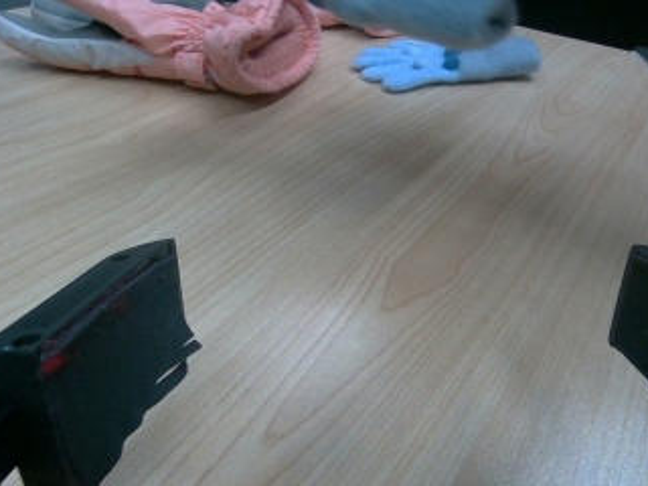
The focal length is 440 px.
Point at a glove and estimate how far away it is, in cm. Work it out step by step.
Position in the image: (412, 65)
Opposite edges: (362, 70), (536, 49)
Span in the image = sqrt((536 - 362)**2 + (70 - 49)**2) = 175 px
Real span ~ 12.8 cm
Distance from the camera = focal length * real span / span in the image = 440 * 12.8 / 175 = 32.2 cm
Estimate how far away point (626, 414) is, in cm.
13.2
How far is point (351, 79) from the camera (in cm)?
31.2
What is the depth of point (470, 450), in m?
0.12
